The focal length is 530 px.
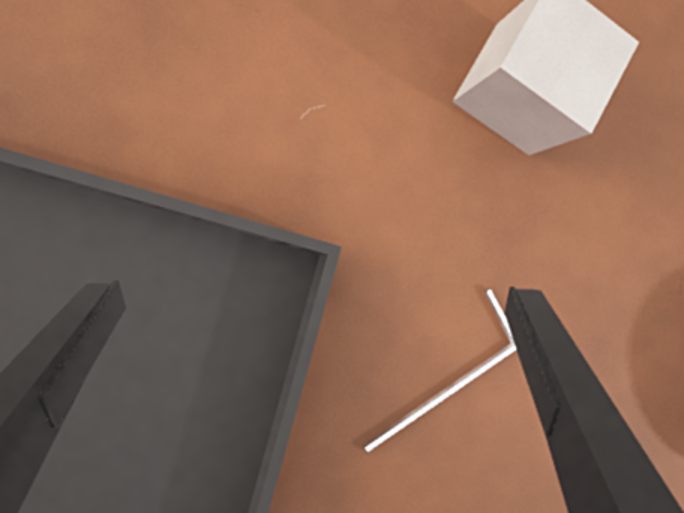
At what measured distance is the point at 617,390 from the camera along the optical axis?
0.219 m

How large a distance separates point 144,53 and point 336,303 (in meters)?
0.110

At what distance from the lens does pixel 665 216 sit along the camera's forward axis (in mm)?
225

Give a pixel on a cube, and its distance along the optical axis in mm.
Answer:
(546, 69), 171 mm

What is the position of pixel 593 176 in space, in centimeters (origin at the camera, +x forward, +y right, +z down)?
(21.8, 10.4, -3.4)

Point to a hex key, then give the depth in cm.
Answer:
[455, 384], 20.2 cm

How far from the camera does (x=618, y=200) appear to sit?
0.722 ft

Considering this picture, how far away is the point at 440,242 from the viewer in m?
0.204

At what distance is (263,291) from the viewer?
0.613 feet

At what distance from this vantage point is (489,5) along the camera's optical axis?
0.209 metres

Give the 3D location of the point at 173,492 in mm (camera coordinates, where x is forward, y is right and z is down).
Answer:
(181, -55, 77)

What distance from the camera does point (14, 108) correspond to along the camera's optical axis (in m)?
0.174

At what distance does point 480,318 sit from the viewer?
0.207 m

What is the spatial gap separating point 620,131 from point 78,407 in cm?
23.0

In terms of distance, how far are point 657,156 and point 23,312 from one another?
24.9 centimetres
